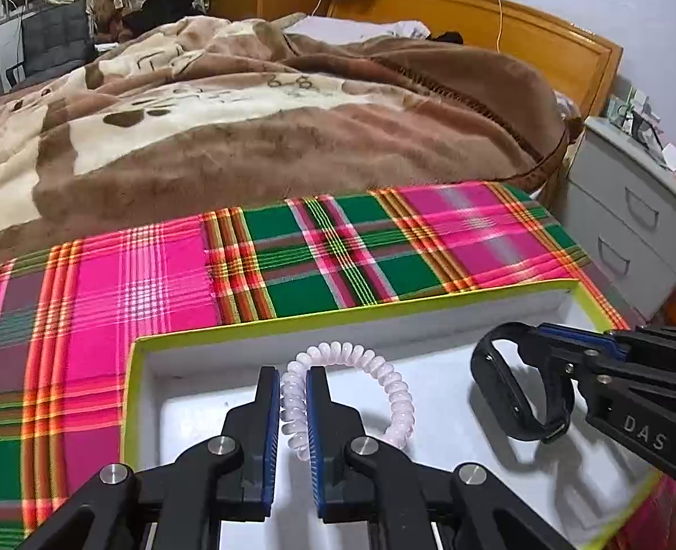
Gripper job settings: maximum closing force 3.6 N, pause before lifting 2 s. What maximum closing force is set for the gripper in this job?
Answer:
The maximum closing force is set to 3.6 N.
Tell me if the bed at (242, 127) is nearer to the camera than 60 centimetres.
Answer:
yes
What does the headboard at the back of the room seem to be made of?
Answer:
Varnished wood
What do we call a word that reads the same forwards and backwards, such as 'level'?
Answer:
A word that reads the same in both directions is called a palindrome.
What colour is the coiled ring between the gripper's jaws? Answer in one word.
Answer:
Pink
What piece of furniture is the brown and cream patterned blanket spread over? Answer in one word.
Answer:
Bed
Tell me how far into the scene the point at (494, 185) sits, measured from the camera. Measure in centimeters.
Answer:
35.7 centimetres
Which has more distance from the camera: the wristband at (522, 395) or the point at (162, 182)?
Answer:
the point at (162, 182)
